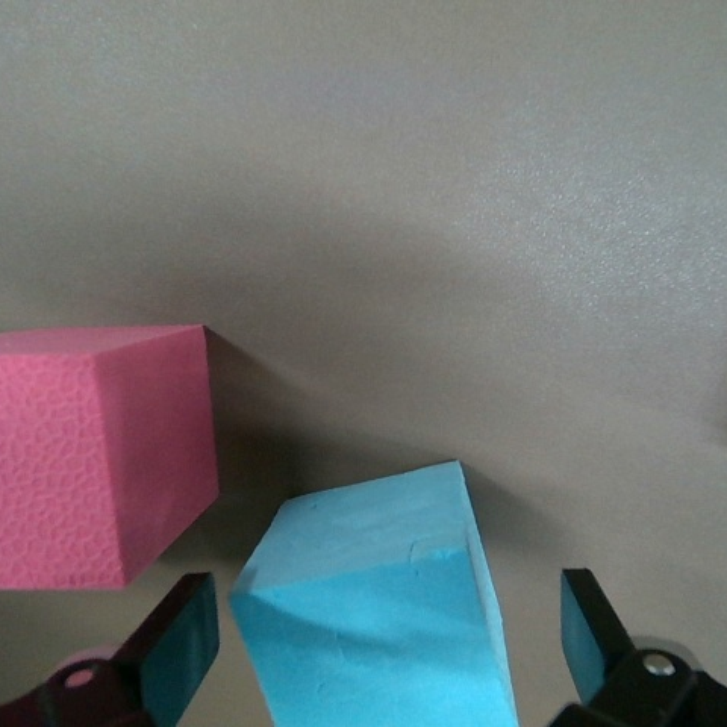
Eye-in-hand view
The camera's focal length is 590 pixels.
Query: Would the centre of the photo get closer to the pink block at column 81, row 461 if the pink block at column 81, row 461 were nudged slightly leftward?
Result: no
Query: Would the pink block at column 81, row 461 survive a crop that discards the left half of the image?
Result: no
